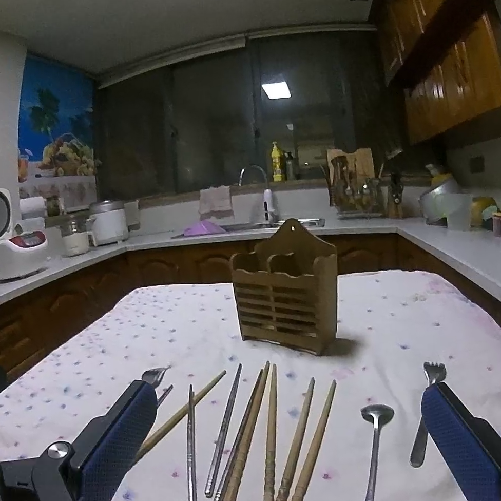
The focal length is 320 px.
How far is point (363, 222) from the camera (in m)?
1.598
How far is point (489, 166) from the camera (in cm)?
130.9
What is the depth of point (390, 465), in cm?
23.4
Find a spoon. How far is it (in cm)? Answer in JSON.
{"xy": [372, 473], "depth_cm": 22.8}
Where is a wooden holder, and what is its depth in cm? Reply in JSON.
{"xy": [285, 293], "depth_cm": 44.0}
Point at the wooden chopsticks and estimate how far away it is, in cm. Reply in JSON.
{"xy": [307, 474], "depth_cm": 23.7}
